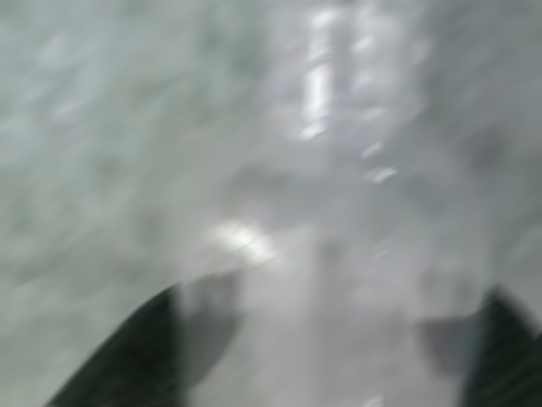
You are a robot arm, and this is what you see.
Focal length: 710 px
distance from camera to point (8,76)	12.5 centimeters
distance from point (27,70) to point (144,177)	2.6 centimeters
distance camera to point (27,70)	12.4 centimeters
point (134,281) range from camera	14.4 centimeters
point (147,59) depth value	11.7 centimeters
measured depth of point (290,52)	10.5 centimeters
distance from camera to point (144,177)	13.0 centimeters
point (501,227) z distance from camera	11.7 centimeters
